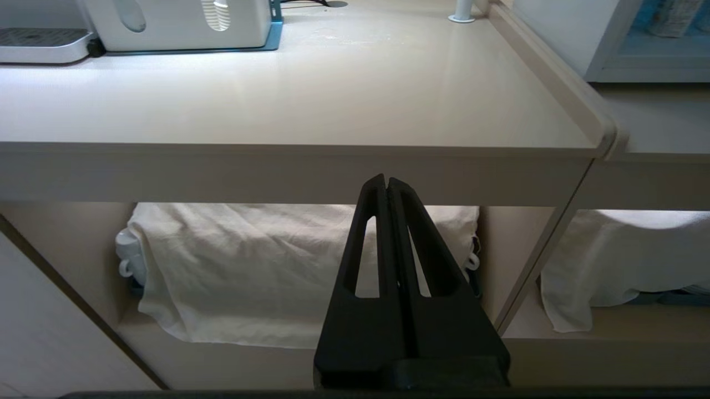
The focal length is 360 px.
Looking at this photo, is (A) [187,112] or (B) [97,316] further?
(B) [97,316]

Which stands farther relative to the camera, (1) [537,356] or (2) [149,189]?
(1) [537,356]

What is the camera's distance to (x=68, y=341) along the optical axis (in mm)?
784

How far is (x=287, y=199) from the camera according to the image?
0.485 metres

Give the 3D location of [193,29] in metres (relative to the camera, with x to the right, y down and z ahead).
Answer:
(-0.271, -0.297, 0.615)

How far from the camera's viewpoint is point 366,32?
71.8 centimetres

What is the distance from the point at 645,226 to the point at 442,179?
0.510 m

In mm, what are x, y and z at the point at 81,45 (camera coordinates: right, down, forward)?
(-452, -264, 605)

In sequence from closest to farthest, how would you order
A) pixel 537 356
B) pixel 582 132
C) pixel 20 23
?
pixel 582 132, pixel 20 23, pixel 537 356

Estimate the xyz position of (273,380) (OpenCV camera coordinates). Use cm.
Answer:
(-20.8, 45.9, 94.7)

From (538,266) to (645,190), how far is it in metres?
0.194

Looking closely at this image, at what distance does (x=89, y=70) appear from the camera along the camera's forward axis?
582mm

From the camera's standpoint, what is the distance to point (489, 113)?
1.574ft

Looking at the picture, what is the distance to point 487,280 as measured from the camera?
769 mm

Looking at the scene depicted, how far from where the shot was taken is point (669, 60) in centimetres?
50.3

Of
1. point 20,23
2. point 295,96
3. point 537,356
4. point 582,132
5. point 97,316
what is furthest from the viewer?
point 537,356

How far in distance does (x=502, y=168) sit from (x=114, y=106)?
0.516 meters

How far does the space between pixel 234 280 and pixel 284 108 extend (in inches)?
17.60

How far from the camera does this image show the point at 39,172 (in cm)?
46.5

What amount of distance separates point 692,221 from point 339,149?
0.721 m

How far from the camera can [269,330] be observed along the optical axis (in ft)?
2.582

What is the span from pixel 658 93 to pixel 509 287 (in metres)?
0.380
